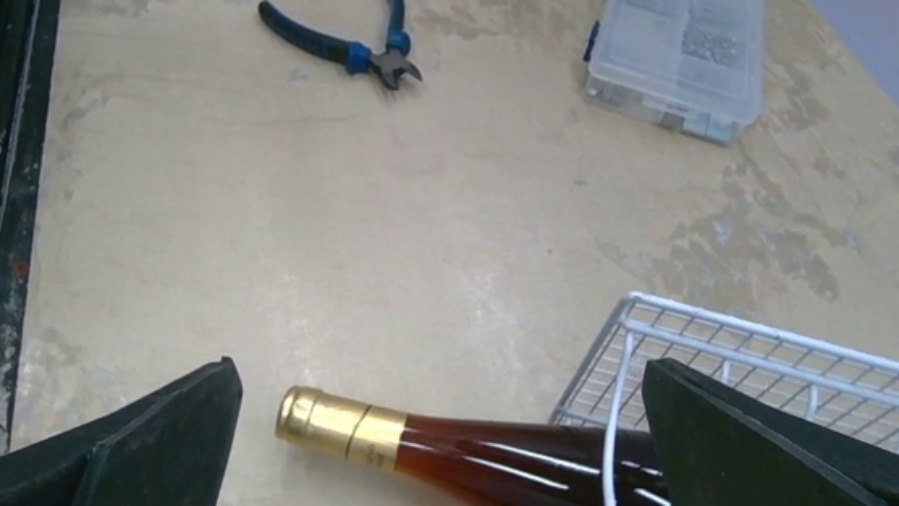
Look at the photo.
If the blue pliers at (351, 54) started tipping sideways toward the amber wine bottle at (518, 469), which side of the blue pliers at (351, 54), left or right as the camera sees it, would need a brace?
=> right
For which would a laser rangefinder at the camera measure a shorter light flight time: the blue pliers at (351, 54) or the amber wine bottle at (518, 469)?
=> the amber wine bottle
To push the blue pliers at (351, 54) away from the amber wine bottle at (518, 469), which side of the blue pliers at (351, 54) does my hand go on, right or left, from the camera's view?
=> right
